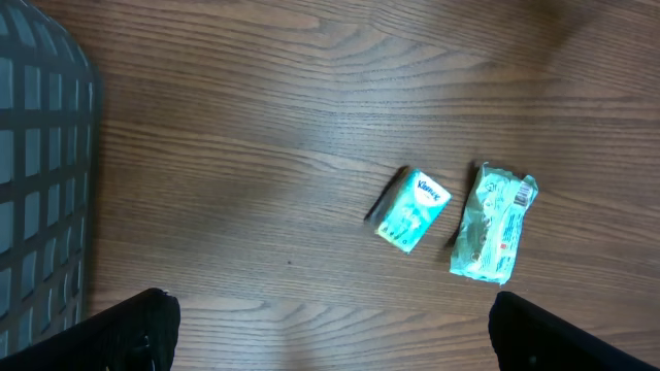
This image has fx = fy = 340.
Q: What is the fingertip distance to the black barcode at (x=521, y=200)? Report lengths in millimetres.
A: It measures 324 mm.
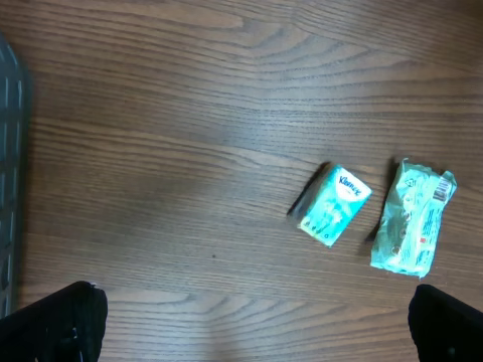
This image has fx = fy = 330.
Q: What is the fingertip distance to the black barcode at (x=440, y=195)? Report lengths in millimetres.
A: It measures 324 mm.
